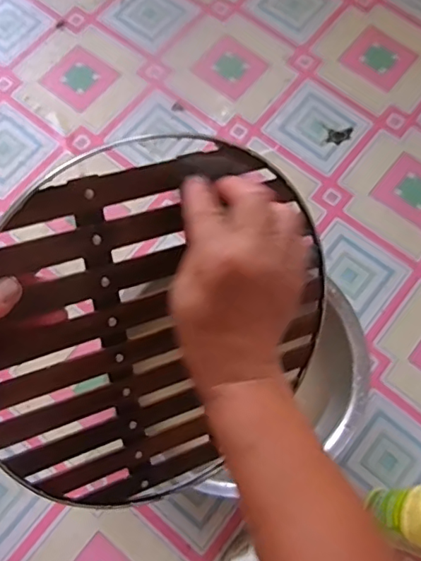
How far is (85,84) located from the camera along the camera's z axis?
3.231ft

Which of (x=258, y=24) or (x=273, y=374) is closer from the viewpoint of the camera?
(x=273, y=374)

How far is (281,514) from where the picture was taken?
0.27 m

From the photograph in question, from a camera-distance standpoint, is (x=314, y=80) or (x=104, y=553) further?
(x=314, y=80)

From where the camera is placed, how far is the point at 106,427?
0.39m

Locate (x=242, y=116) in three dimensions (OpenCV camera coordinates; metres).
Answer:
(0.053, -0.291, 0.983)

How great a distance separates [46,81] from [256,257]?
0.82 meters

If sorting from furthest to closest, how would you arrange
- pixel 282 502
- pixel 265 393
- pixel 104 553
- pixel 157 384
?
pixel 104 553 > pixel 157 384 > pixel 265 393 > pixel 282 502

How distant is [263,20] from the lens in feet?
3.52

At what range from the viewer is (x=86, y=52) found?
1.02 metres

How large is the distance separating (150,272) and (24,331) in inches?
3.77

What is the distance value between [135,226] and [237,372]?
12.3cm

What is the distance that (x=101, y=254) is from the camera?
350 mm

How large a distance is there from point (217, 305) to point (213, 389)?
0.05m

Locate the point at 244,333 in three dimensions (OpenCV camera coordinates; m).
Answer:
(0.019, 0.032, 0.309)

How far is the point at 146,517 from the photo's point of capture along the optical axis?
2.307ft

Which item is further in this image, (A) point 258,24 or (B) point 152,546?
(A) point 258,24

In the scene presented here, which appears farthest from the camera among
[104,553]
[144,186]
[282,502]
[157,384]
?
[104,553]

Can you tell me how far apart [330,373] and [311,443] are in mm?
453

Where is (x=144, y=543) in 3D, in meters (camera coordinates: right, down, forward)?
(-0.091, 0.362, 0.692)

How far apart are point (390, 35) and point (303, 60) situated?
0.18 meters

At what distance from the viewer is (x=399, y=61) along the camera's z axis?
106.7 centimetres

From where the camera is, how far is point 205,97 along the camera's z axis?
38.88 inches
